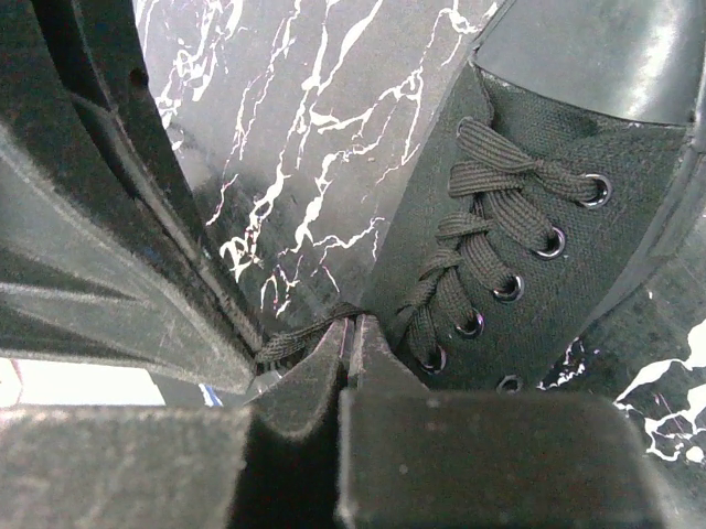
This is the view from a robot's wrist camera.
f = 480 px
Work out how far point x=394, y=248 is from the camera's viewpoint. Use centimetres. Looking through the camera, point x=394, y=248 is about 17.8 cm away.
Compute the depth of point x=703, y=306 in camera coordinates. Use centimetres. From where the picture was taken, point x=703, y=306 is about 13.9 cm away.
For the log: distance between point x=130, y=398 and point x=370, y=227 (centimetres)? In the real scene, point x=130, y=398 and point x=370, y=227 are separated by 30.6 cm, point to point.
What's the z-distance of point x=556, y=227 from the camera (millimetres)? Measured from the camera, point x=556, y=227 is 123 mm away.
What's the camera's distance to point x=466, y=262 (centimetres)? The z-distance from the camera to point x=466, y=262 is 13.8 cm.
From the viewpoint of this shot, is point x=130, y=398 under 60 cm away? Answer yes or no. yes
